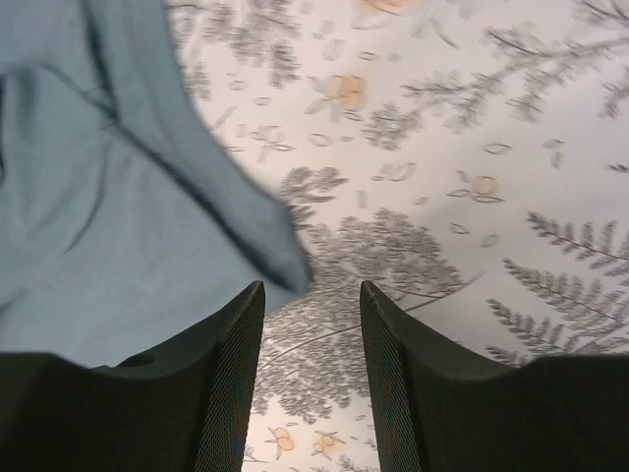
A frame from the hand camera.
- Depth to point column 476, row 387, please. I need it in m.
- 0.04 m
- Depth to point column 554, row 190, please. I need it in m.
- 0.13 m
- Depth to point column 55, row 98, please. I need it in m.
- 0.24 m
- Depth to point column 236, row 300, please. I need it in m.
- 0.12 m
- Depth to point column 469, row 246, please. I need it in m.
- 0.15 m
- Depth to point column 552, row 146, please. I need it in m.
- 0.13 m
